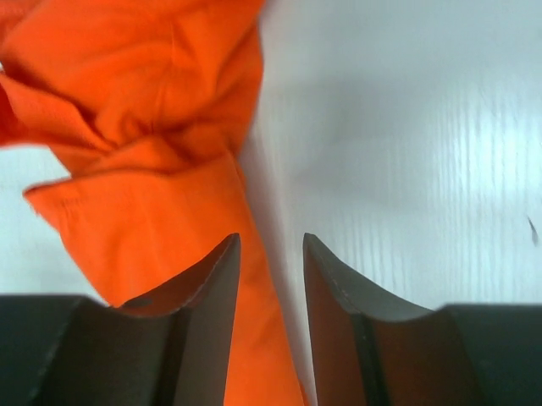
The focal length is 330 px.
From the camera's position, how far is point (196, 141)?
0.18 metres

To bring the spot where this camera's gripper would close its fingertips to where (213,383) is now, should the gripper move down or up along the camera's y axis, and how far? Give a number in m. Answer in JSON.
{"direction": "down", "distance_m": 0.031}

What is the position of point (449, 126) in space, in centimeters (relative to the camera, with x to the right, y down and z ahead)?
(8.5, -3.7, 15.5)

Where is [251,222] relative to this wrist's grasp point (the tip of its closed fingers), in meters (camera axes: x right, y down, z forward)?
(-0.011, -0.007, 0.035)

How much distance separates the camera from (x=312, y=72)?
17.3cm

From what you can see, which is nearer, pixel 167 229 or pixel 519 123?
pixel 519 123

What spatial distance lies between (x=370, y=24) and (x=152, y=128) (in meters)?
0.13

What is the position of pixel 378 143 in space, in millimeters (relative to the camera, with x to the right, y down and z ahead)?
(55, -32, 168)

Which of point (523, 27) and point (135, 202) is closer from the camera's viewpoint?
point (523, 27)

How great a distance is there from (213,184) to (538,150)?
15.5cm

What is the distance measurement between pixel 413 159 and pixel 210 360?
13.6 centimetres

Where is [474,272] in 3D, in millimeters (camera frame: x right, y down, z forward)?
(105, 36, 167)

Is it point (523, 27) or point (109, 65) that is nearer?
point (523, 27)

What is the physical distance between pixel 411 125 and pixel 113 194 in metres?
0.17

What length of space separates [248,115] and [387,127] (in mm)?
75

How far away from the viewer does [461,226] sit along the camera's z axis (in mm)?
164

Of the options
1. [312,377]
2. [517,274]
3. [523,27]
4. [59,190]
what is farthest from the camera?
[312,377]

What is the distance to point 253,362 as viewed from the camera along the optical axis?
19.3cm

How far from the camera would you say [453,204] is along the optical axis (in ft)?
0.53

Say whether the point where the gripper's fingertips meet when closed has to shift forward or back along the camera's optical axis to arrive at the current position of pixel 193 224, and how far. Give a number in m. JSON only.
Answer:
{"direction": "forward", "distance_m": 0.024}

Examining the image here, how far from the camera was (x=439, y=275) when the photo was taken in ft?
0.57

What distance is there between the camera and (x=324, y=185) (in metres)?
0.18

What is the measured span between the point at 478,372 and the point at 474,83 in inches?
6.16

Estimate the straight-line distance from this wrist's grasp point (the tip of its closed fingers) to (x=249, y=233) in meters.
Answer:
0.03

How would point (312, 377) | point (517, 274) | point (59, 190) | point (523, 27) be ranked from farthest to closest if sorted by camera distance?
1. point (312, 377)
2. point (59, 190)
3. point (517, 274)
4. point (523, 27)

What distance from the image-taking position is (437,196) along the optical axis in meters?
0.17

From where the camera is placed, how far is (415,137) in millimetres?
161
